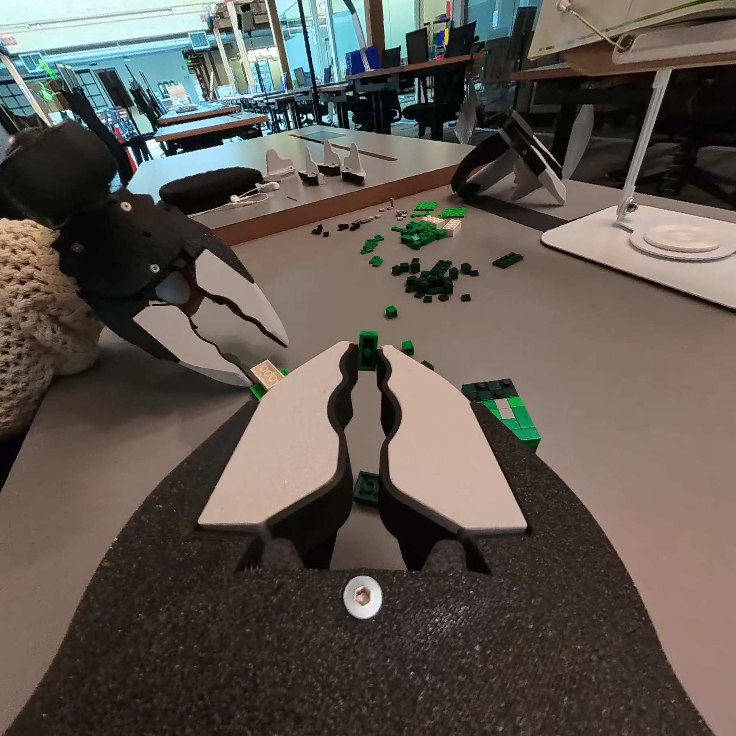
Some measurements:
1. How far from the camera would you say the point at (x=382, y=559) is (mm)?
Depth: 160 mm.
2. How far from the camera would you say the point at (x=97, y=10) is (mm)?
Depth: 4690 mm.
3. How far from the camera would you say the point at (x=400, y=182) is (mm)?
Depth: 583 mm.
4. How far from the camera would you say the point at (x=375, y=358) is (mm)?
Depth: 138 mm.
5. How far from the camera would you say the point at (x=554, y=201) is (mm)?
Depth: 487 mm.
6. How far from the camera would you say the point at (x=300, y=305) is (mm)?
Depth: 357 mm.
